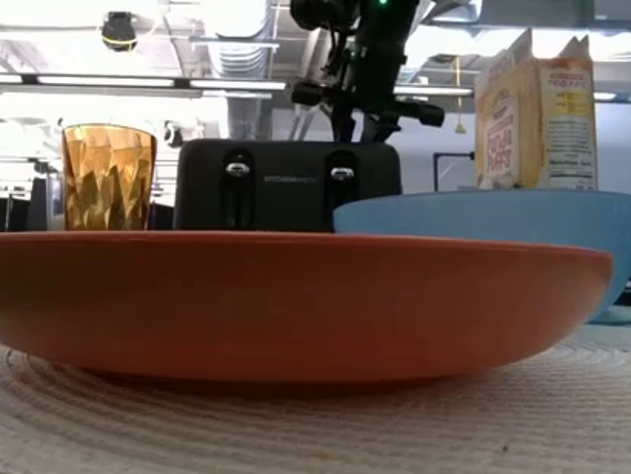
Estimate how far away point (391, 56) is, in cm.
53.5
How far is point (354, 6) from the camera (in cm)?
54.8
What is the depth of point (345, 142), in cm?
58.0
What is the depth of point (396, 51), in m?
0.535
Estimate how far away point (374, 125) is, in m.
0.589
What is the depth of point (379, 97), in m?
0.553
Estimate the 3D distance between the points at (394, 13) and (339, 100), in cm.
10.3
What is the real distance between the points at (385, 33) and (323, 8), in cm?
7.6
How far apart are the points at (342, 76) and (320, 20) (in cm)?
6.6
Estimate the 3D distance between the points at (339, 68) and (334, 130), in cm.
7.3
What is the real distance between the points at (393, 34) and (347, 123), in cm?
10.2
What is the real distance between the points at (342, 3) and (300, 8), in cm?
5.2
